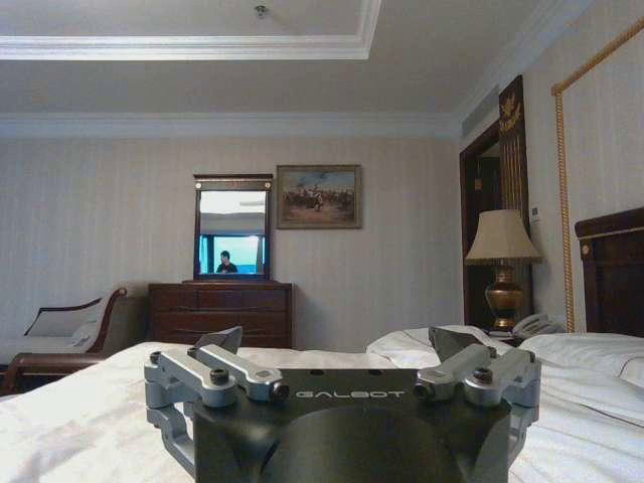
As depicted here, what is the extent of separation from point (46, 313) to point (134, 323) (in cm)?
96.9

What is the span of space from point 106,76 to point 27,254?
1864mm

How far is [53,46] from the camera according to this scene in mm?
2732

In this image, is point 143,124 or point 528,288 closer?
point 528,288

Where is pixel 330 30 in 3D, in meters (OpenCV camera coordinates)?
(0.088, -1.488, 2.719)

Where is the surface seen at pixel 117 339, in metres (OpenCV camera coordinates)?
(-1.558, 0.735, 3.050)

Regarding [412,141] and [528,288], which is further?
[412,141]

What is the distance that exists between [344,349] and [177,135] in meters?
2.564

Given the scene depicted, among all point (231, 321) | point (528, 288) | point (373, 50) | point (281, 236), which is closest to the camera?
point (528, 288)

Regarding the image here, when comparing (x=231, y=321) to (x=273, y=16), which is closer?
(x=273, y=16)

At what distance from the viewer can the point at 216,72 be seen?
9.839 ft

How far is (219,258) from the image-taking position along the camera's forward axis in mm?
3645

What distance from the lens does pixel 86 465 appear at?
2.015 ft

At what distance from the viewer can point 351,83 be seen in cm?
321.5

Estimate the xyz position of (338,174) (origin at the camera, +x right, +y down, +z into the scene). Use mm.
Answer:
(198, -670, 3753)

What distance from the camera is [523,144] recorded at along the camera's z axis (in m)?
2.575

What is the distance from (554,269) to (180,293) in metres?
2.615

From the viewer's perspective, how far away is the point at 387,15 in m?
2.397

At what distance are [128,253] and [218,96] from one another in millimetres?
1658

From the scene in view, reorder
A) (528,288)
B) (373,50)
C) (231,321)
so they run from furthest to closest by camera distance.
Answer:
(231,321) > (373,50) > (528,288)

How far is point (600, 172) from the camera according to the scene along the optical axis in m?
1.871

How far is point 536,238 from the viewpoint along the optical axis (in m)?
2.418

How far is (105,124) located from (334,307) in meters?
2.778
